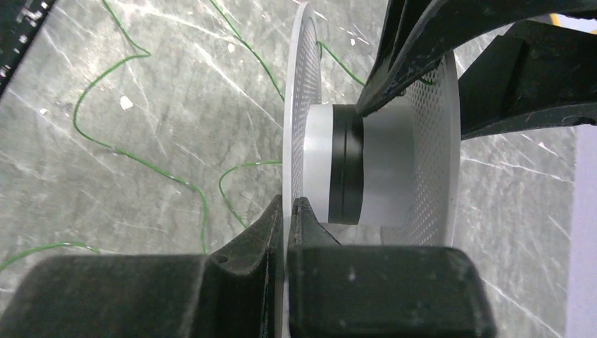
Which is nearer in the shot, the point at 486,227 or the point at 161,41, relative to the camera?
the point at 161,41

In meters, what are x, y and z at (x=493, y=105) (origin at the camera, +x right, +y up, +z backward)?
(0.084, 0.028, -0.135)

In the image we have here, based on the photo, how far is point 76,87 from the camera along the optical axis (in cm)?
23.8

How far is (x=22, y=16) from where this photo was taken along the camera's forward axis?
0.752 feet

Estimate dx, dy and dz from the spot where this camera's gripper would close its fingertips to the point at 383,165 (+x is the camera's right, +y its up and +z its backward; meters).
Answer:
(0.050, 0.020, -0.022)

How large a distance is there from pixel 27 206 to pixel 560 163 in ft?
2.21

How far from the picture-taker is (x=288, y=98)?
12.0cm

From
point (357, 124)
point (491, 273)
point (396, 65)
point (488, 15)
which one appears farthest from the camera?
point (491, 273)

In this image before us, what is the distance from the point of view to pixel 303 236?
3.70 inches

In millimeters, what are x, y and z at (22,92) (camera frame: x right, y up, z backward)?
(-209, 56, -224)

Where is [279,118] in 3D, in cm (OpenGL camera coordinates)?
(-2.4, 4.9, -30.4)

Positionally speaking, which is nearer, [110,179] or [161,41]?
[110,179]

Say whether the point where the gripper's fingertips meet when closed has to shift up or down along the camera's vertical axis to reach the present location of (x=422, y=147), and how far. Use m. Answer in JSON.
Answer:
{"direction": "up", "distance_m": 0.029}

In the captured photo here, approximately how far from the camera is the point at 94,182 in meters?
0.24

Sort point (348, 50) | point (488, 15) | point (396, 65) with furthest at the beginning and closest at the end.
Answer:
1. point (348, 50)
2. point (396, 65)
3. point (488, 15)

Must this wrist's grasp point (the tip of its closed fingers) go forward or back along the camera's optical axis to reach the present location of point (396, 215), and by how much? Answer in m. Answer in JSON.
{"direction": "forward", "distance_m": 0.028}

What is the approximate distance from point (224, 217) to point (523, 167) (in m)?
0.44

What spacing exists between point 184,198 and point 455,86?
223 mm

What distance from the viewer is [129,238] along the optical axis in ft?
0.79

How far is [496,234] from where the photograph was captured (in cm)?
41.1

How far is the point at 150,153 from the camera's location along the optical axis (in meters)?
0.25

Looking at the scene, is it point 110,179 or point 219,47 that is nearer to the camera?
point 110,179

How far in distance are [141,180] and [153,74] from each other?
0.09 m

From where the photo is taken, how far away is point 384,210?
17.9cm

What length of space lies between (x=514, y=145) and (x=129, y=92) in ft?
1.64

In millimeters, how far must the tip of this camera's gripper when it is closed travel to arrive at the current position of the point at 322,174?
34

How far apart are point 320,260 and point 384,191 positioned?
14.7cm
